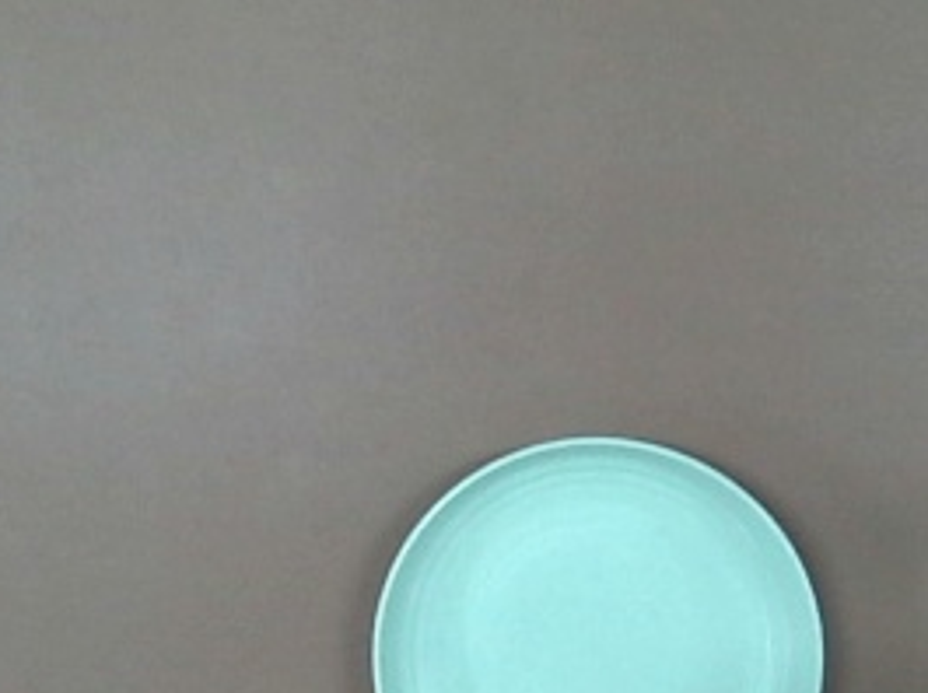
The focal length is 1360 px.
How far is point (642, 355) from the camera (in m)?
0.612
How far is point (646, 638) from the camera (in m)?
0.622
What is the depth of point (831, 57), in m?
0.594
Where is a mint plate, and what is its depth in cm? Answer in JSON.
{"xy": [593, 659], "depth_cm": 62.4}
